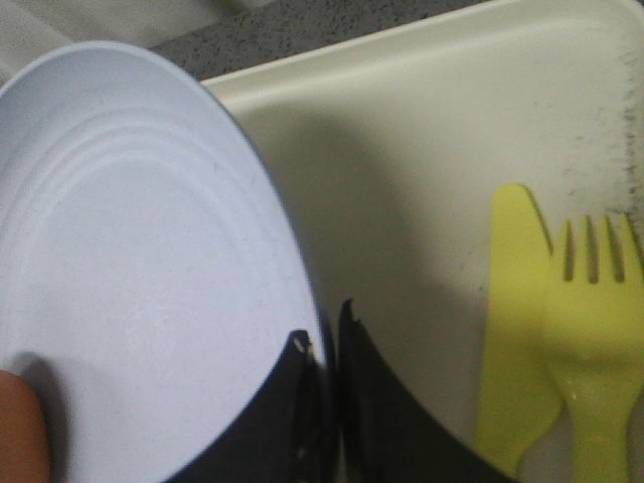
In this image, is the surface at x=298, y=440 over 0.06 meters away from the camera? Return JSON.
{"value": true}
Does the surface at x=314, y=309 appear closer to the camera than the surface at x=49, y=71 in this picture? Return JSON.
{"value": true}
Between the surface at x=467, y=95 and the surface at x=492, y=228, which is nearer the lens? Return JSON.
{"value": "surface at x=492, y=228"}
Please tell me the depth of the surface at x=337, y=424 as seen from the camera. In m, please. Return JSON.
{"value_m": 0.099}
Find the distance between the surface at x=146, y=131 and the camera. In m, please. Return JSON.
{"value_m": 0.173}
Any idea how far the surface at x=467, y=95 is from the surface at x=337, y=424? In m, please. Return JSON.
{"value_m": 0.136}
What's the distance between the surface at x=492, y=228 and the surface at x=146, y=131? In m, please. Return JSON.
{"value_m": 0.122}
